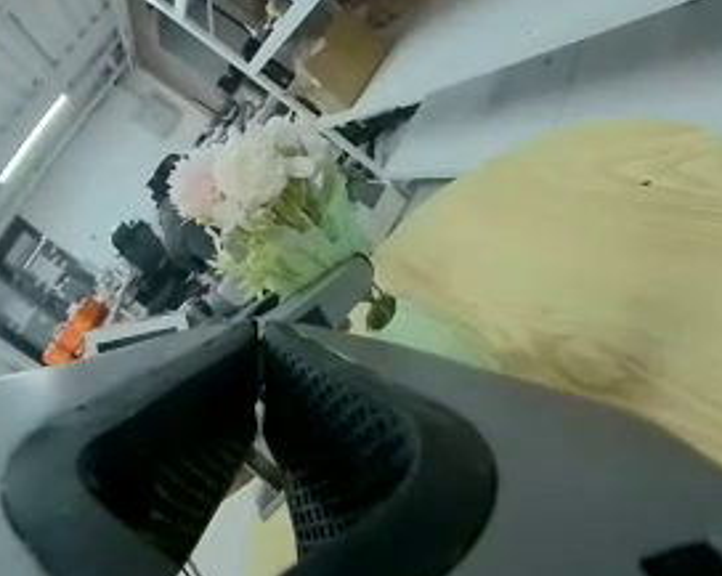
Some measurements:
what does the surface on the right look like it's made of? it looks like wood, or something with a wood-grain finish.
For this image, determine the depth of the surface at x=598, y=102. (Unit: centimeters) about 104 cm
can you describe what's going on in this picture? it's a tilted view from a gripper, with its dark fingers at the bottom of the frame. a bouquet sits just beyond them, next to a rounded yellowish tabletop. behind that is a cluttered room with shelving, a cardboard box and a bright strip light.
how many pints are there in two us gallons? there are 16 us pints in two us gallons.
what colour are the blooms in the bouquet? white and pale pink
